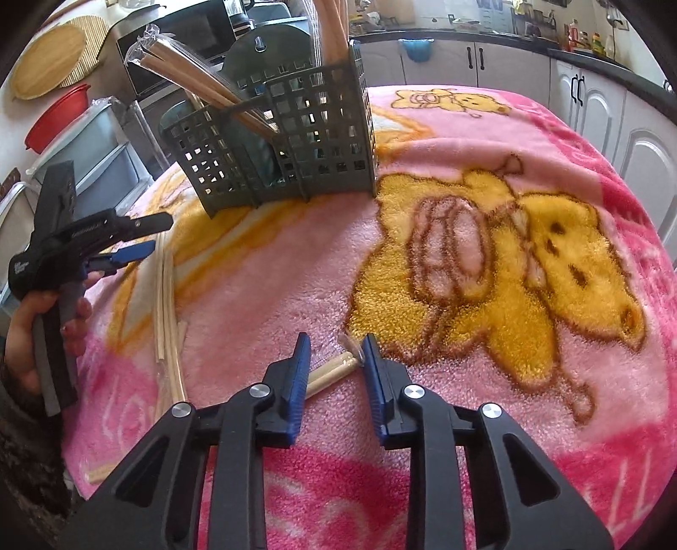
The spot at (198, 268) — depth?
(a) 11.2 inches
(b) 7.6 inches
b

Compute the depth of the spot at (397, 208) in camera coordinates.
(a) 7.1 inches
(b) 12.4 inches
a

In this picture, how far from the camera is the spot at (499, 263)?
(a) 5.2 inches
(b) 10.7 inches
a

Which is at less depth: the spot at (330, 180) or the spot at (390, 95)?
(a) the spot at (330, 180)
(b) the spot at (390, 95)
a

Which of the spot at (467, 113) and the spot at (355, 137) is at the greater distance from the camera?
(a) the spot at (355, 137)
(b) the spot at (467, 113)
b

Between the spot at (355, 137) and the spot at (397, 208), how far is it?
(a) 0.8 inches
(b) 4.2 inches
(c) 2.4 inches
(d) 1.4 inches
c

